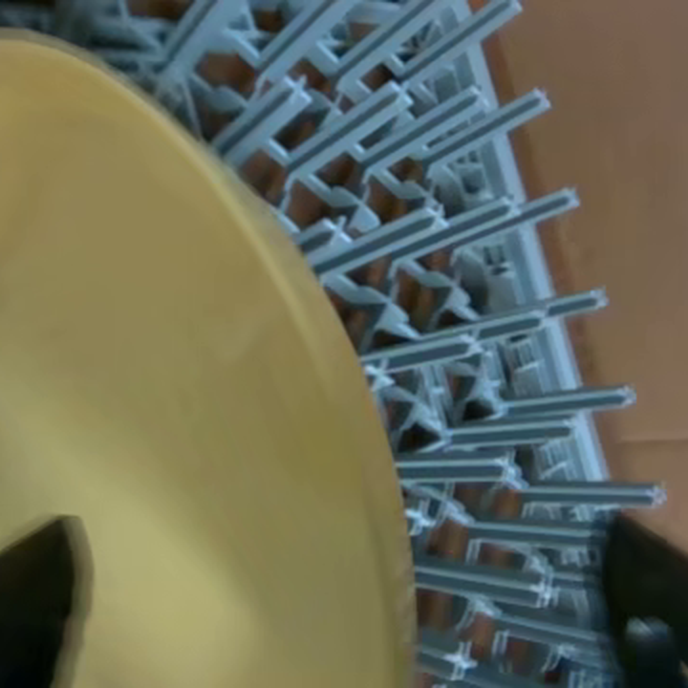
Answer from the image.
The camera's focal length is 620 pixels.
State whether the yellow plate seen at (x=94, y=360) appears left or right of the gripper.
The side of the gripper that the yellow plate is on is the left.
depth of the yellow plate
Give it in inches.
The distance between the lens and the yellow plate is 5.2 in.
